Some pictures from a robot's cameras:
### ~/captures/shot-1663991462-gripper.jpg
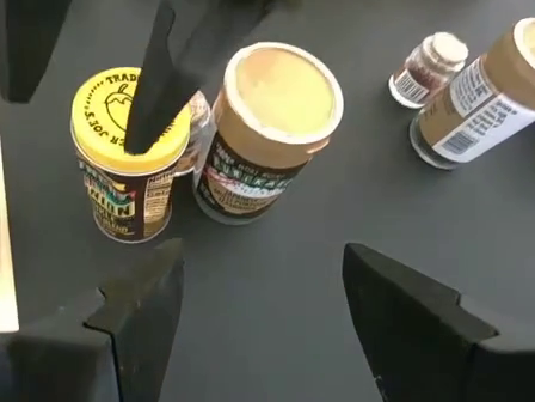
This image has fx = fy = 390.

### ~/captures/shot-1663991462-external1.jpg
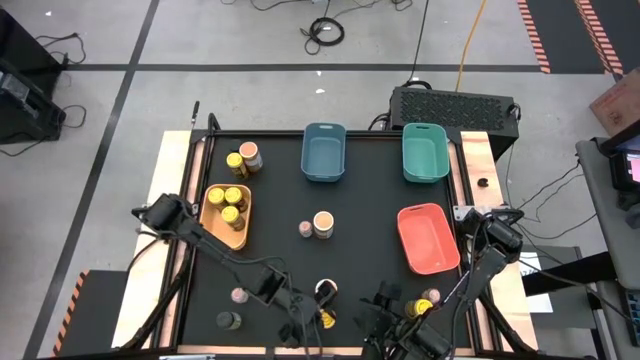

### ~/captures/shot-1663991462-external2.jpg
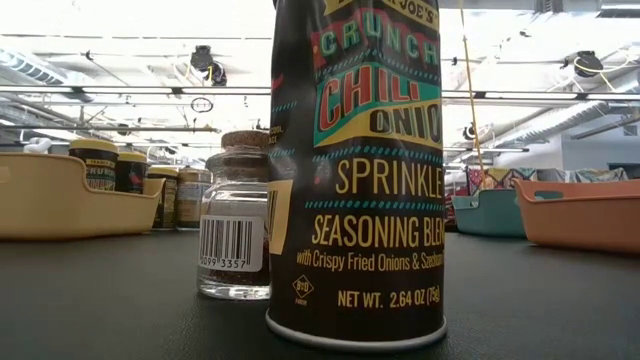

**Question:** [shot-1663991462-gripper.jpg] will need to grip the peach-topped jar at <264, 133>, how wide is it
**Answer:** 0.052 m

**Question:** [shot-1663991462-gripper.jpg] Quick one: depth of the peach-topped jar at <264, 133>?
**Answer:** 0.169 m

